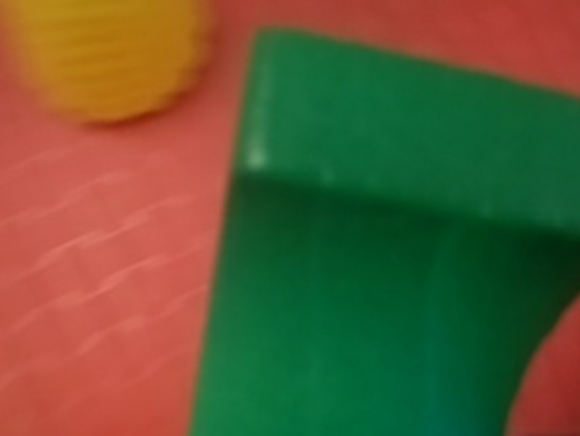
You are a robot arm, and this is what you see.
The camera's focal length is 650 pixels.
[INFO] sensor-to-spot at pixel (481,67) distance (cm): 12.8
[INFO] the spot at pixel (190,155) z distance from camera (cm): 12.3
[INFO] the spot at pixel (190,155) → the spot at pixel (547,45) length (cm): 7.3
[INFO] the spot at pixel (180,284) camera range (cm): 11.9
[INFO] distance from the spot at pixel (180,284) to the spot at pixel (88,165) (cm): 2.8
[INFO] straight-line distance the spot at pixel (161,112) to the spot at pixel (45,411) (cm): 5.9
[INFO] depth of the spot at pixel (161,112) (cm): 12.4
